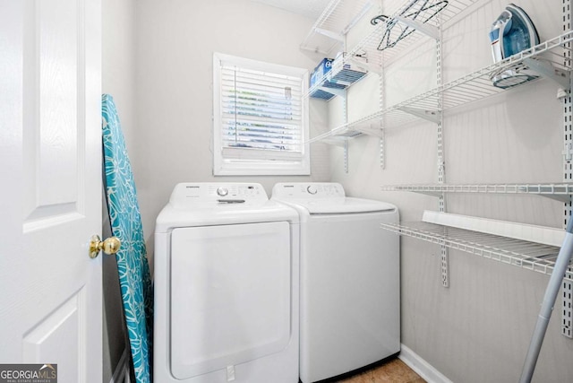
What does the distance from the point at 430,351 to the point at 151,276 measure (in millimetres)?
1984

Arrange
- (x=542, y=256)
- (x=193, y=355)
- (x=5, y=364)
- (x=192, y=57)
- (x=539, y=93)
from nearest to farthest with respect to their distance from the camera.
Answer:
(x=5, y=364) < (x=542, y=256) < (x=539, y=93) < (x=193, y=355) < (x=192, y=57)

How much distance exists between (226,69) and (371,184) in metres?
1.60

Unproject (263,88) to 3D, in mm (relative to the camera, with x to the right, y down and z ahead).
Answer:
(-216, -974, 2207)

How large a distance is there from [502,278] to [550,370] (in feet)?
1.11

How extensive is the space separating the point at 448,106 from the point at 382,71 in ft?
2.14

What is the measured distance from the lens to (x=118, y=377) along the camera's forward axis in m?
1.30

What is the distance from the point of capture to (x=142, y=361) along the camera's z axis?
3.40ft

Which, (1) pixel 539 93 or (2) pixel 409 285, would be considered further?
(2) pixel 409 285

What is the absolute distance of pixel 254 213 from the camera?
128 cm

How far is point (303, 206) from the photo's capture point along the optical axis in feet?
4.68

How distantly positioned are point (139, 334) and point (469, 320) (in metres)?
1.59

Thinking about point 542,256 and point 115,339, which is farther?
point 115,339

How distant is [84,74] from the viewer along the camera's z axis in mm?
670

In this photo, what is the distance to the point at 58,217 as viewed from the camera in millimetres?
553

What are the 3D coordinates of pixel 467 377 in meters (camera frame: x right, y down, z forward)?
(0.92, 0.94, 1.18)

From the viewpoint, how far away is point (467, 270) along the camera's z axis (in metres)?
1.19

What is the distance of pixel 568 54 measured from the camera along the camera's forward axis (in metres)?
0.83

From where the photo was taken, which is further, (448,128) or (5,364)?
(448,128)

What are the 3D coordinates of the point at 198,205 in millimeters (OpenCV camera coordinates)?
(-602, 98, 1592)

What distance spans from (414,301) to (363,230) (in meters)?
0.58

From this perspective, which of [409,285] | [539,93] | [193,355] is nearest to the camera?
[539,93]

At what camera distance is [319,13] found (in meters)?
2.27
